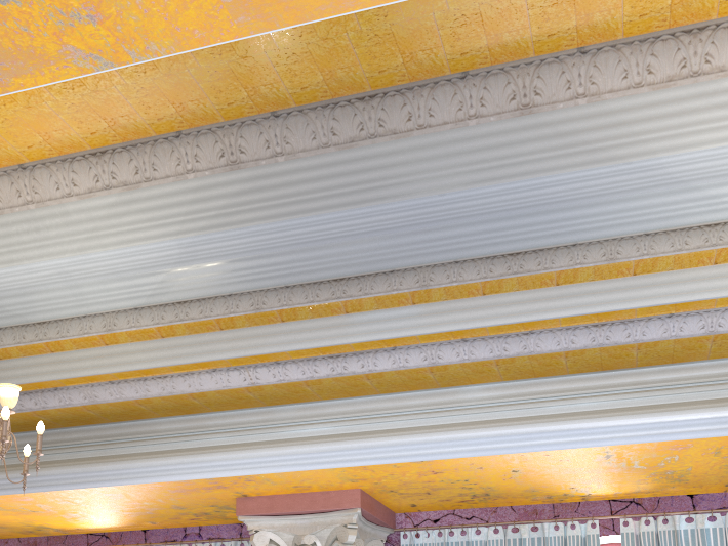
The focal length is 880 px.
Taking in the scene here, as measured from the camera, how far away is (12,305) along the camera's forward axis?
6.28m

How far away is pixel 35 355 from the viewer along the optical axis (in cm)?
636

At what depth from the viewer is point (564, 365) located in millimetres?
5801

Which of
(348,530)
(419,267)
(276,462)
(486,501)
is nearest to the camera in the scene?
(419,267)

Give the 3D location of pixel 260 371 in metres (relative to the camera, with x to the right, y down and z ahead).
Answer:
(-0.70, 0.66, 6.03)

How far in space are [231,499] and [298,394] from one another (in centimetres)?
129

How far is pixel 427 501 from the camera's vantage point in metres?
7.07

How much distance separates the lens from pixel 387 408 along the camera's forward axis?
630 centimetres

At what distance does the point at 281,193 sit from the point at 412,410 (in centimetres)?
176

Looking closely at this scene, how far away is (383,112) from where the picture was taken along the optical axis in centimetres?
523

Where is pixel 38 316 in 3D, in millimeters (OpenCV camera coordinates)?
(-2272, 299, 6275)

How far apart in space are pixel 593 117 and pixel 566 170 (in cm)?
28

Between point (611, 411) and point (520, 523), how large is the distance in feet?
6.63

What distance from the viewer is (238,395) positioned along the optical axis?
6.31 m

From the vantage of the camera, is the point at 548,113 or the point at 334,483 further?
the point at 334,483

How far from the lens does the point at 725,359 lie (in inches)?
225

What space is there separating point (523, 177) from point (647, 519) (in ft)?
10.8

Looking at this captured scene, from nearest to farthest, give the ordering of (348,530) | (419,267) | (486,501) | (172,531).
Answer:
(419,267)
(348,530)
(486,501)
(172,531)

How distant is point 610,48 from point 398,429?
2.59 meters

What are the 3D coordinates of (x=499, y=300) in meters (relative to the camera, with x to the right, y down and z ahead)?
(0.82, 0.17, 5.49)

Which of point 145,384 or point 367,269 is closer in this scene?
point 367,269

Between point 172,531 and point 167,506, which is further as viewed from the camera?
point 172,531

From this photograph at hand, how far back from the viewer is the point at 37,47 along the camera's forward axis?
2290 mm
